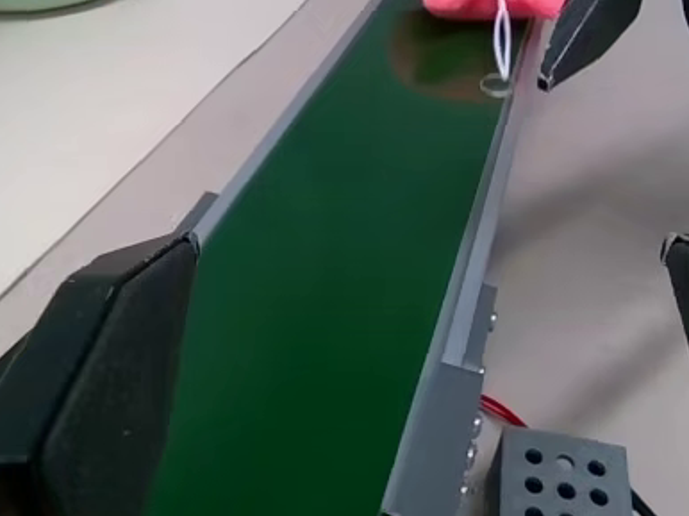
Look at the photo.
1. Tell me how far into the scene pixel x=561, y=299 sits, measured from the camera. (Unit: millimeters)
302 mm.
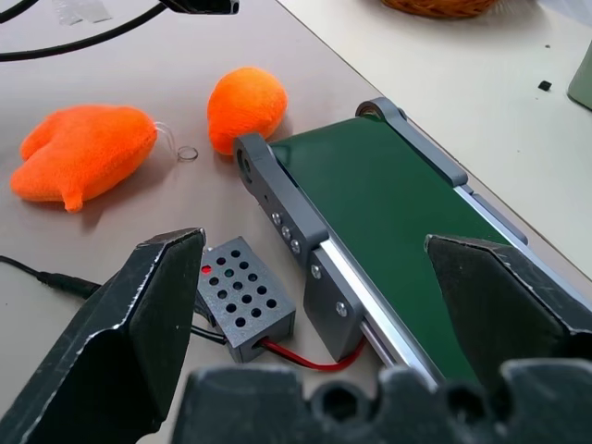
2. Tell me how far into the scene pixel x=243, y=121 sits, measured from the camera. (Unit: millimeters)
279 mm.
